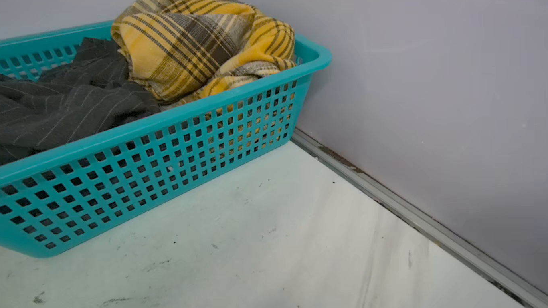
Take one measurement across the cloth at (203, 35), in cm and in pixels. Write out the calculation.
Real size ≈ 14.9 cm
Edge pixels: (128, 60), (265, 15)
Size in pixels = √((265 - 128)² + (60 - 15)²) = 144 px
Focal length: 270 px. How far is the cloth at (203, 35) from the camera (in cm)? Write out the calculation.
Distance from the camera = focal length · real size / size in pixels = 270 · 14.9 / 144 = 27.9 cm
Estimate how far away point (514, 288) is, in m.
0.23
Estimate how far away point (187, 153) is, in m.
0.25
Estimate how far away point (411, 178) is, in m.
0.30
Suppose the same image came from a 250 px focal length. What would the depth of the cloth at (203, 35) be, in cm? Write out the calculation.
Distance from the camera = focal length · real size / size in pixels = 250 · 14.9 / 144 = 25.9 cm
